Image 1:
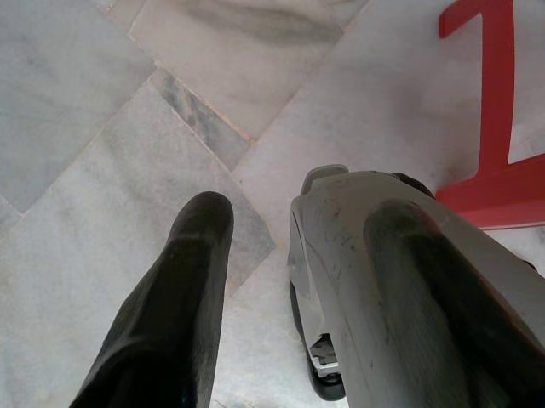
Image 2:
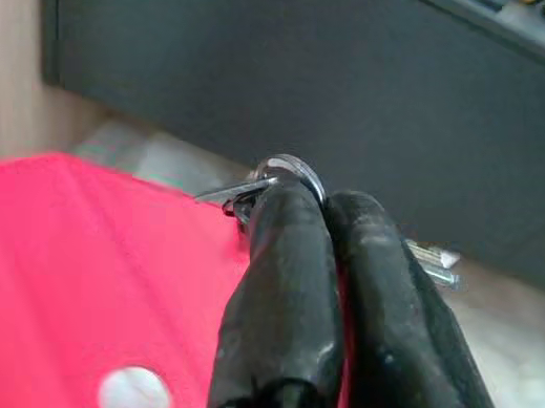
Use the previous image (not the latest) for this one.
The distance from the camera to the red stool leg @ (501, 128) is forty centimetres.
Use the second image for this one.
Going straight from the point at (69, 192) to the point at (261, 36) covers thirty-six centimetres.
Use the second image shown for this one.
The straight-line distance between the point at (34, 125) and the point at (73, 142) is sixteen centimetres.
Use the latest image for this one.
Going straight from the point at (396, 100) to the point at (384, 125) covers four centimetres.
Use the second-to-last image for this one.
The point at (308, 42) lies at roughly fifty-five centimetres from the camera.
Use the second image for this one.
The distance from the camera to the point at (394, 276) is six centimetres.
